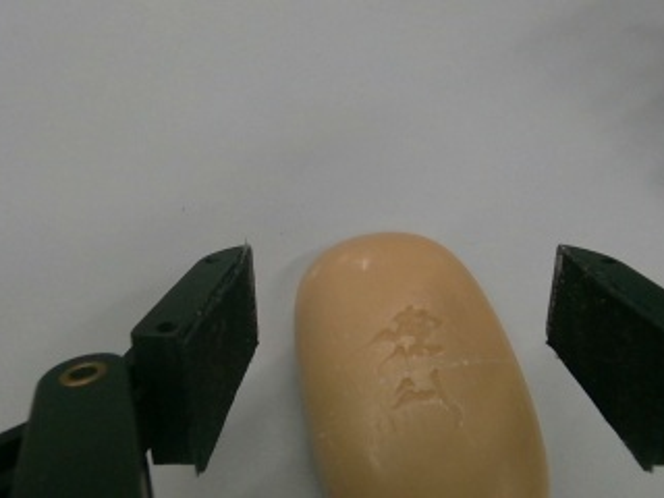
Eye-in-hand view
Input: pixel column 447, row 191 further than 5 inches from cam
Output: yes
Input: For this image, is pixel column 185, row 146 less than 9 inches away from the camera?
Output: yes
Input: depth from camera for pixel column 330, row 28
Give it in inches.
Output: roughly 8.8 inches
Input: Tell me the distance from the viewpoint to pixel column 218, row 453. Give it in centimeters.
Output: roughly 12.0 centimeters
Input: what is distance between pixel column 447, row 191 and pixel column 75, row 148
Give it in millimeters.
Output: roughly 142 millimeters
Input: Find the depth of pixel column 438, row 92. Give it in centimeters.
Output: roughly 20.1 centimeters
